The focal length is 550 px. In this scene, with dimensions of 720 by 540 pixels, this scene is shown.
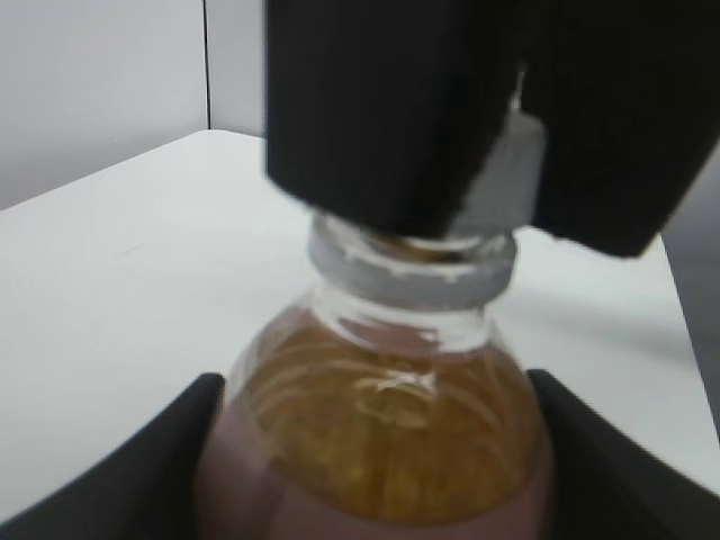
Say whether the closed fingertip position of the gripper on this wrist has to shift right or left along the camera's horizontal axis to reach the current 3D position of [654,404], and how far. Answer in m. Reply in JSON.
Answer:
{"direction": "right", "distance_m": 0.173}

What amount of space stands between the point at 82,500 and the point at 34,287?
360 millimetres

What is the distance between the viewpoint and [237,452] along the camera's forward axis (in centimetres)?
8.5

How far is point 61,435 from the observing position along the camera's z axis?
27.6cm

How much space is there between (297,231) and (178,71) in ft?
1.063

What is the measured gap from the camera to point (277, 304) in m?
0.392

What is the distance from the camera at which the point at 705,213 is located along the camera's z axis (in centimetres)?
58.9

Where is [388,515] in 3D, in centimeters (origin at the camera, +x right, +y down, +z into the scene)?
(0.4, 3.6, 7.6)

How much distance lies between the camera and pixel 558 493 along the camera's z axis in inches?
3.83

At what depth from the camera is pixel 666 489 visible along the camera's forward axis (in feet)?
0.250

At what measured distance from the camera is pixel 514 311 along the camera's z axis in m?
0.412

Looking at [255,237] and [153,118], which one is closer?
[255,237]

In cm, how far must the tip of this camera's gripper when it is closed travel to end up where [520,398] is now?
3.2

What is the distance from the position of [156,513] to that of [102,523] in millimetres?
14

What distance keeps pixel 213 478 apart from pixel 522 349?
0.311 m

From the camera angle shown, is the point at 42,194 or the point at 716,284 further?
the point at 716,284

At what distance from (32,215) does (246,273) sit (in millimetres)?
205

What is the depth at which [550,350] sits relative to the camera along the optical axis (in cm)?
37.3

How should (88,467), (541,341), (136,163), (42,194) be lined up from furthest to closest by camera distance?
(136,163) > (42,194) > (541,341) > (88,467)

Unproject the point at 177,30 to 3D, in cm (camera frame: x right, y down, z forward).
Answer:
(-21.7, -26.2, 66.3)

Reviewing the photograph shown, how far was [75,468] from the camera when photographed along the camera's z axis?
26.0cm

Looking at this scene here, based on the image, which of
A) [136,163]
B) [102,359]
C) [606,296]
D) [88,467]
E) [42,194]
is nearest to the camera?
[88,467]

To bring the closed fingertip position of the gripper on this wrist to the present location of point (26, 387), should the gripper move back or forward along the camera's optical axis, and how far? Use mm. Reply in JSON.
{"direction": "forward", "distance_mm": 182}

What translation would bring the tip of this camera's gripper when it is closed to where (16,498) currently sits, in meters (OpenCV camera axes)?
(-0.153, 0.073, 0.123)

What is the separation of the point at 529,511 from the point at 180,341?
288 millimetres

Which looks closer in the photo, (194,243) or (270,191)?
(194,243)

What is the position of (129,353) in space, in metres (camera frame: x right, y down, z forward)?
(-0.138, 0.061, 0.334)
